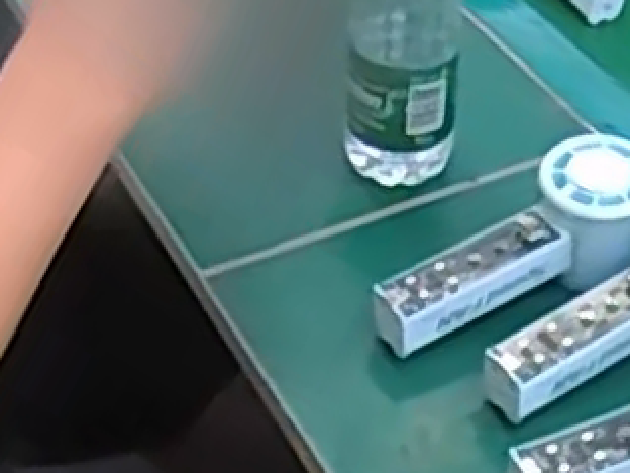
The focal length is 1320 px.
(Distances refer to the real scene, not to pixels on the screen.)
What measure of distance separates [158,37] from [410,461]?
0.711 feet

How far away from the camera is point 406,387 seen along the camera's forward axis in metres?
0.619

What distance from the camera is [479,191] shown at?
0.725 m

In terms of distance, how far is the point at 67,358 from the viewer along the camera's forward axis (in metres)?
0.921

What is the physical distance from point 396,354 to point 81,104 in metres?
0.187

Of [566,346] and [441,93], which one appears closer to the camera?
[566,346]

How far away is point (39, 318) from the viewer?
2.968 feet

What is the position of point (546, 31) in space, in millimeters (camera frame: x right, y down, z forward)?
(150, -133, 856)

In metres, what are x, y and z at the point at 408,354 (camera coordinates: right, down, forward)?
(0.045, 0.056, 0.627)

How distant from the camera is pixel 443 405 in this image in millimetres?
609

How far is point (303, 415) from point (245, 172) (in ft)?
0.641

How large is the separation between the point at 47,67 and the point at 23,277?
90 mm

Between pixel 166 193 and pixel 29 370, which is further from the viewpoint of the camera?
pixel 29 370

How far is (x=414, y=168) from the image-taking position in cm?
73.8

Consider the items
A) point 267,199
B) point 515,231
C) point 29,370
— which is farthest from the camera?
point 29,370

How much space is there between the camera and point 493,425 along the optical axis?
0.601 m

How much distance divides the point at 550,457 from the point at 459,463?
5.3 centimetres

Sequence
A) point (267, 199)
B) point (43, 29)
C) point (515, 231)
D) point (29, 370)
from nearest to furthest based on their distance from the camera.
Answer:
point (43, 29), point (515, 231), point (267, 199), point (29, 370)

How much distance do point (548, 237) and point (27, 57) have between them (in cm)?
25.4

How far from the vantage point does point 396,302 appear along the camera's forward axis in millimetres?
609

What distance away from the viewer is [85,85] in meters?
0.568

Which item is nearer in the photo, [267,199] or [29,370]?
[267,199]

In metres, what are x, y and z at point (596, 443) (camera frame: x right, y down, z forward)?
(0.118, 0.086, 0.544)
